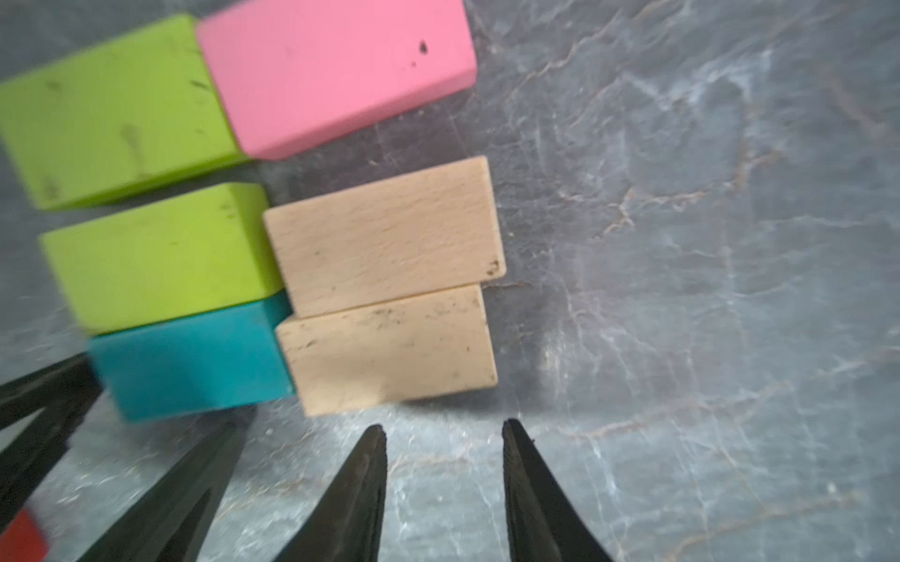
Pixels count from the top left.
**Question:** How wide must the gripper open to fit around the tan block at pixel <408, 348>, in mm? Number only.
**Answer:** 29

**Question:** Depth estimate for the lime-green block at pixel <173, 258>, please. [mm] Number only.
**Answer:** 88

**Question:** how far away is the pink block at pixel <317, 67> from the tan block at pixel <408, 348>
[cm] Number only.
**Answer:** 7.0

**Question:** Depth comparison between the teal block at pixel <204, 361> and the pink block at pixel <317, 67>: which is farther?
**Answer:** teal block

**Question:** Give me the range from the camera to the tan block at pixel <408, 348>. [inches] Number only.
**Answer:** 3.5

